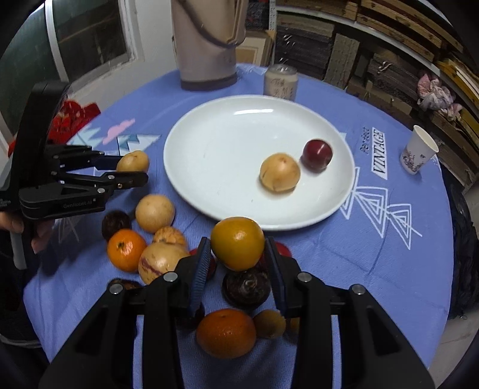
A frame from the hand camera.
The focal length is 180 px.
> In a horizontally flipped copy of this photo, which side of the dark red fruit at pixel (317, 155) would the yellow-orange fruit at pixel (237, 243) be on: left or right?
Right.
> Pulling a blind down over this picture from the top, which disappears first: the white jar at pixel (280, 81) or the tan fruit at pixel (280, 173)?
The white jar.
